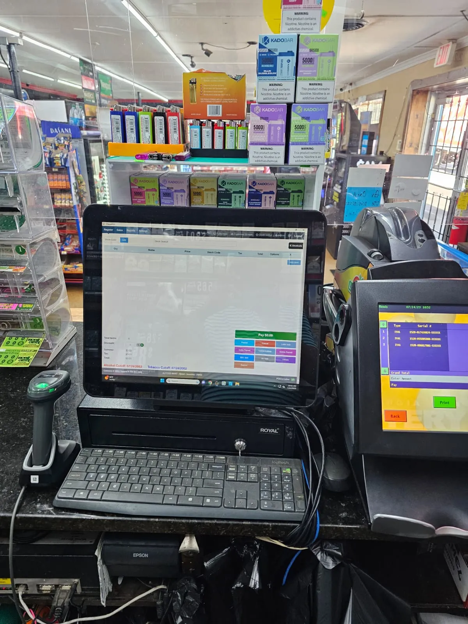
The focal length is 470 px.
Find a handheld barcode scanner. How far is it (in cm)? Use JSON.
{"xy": [44, 439], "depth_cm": 79.2}
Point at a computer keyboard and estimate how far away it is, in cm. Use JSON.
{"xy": [185, 484], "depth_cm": 78.1}
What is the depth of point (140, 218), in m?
0.796
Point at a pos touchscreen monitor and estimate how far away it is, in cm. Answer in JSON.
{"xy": [201, 304], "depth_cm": 81.5}
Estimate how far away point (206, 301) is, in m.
0.813
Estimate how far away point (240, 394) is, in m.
0.823
